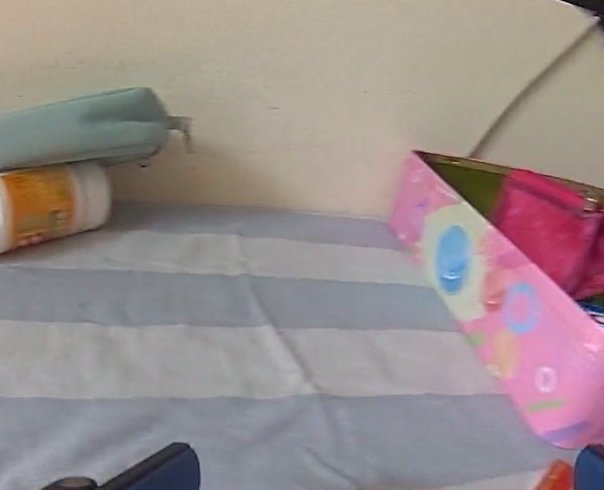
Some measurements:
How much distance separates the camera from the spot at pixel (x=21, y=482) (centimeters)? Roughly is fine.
19 cm
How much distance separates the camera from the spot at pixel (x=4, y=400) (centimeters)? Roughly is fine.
23 cm
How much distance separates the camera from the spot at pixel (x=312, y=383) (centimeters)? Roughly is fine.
28 cm
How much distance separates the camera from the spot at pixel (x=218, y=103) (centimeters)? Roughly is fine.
44 cm
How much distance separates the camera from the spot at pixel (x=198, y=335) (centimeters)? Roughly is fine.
30 cm
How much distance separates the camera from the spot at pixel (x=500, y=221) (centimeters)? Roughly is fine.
42 cm
